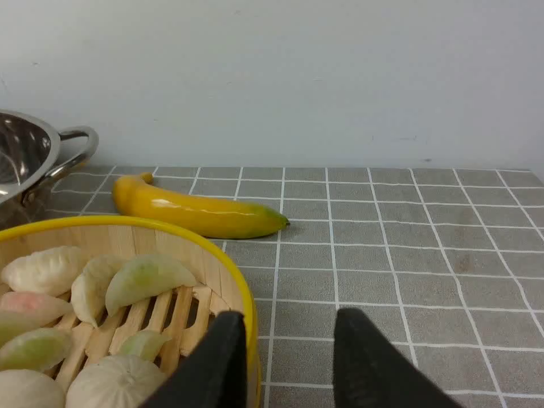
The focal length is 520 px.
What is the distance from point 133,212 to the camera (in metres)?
0.476

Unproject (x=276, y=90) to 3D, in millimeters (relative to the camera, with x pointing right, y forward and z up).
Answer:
(5, 556, 121)

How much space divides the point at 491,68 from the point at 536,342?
30.3cm

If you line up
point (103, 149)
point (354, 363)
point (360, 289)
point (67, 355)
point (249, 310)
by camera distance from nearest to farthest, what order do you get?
point (354, 363)
point (249, 310)
point (67, 355)
point (360, 289)
point (103, 149)

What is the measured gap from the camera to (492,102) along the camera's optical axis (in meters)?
0.561

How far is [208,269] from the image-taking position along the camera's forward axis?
0.354m

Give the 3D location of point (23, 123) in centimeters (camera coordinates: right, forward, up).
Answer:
(-23.6, 49.5, 7.6)

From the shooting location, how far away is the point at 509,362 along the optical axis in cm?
34.1

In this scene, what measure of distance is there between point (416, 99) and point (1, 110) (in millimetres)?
422

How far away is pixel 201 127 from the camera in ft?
1.896

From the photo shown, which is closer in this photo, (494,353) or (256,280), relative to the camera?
(494,353)

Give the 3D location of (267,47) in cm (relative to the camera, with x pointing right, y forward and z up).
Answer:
(-0.5, 53.2, 16.0)

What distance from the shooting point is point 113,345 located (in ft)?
1.060

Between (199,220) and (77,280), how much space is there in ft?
0.448

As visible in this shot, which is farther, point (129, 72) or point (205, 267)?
point (129, 72)

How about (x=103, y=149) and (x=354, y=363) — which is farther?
(x=103, y=149)

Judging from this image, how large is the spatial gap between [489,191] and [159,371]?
412 mm

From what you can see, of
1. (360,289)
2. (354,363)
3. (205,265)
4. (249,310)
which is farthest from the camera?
(360,289)

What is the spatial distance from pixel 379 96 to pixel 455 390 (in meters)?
0.332

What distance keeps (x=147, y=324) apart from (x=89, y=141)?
0.195 metres

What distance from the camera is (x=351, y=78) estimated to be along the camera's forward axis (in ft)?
1.800

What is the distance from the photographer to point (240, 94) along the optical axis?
558 millimetres

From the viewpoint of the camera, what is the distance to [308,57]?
1.761ft
